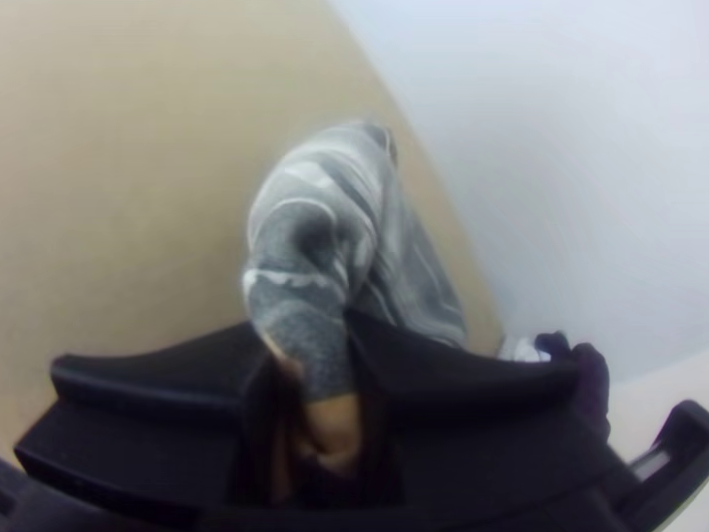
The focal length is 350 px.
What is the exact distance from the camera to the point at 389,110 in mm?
350

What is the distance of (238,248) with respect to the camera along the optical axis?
0.142m

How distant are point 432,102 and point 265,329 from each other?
0.542m

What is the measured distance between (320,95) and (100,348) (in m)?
0.223

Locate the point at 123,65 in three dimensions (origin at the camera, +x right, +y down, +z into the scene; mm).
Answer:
(-99, -85, 106)

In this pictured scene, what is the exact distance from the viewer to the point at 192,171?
0.426ft

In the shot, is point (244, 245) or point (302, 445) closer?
point (302, 445)

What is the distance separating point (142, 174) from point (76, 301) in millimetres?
56

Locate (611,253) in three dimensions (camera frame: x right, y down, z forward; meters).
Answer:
(0.506, -0.006, 0.538)

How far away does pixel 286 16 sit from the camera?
230 millimetres

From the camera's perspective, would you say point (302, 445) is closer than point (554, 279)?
Yes

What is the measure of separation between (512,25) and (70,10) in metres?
0.556

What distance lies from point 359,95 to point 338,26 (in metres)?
0.108

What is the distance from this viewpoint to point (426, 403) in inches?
1.73

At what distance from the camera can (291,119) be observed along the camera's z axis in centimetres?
19.8

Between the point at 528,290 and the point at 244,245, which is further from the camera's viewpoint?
the point at 528,290

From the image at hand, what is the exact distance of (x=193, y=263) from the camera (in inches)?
4.79

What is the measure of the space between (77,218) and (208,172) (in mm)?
64

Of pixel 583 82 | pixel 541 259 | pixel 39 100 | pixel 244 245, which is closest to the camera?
pixel 39 100

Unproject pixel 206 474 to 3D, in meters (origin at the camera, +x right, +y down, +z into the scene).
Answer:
(-0.018, 0.027, 0.035)

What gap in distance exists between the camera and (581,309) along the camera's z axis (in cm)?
62.9

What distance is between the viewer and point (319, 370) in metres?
0.075

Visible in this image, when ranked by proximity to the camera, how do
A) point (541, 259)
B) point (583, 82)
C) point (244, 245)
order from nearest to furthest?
point (244, 245)
point (583, 82)
point (541, 259)
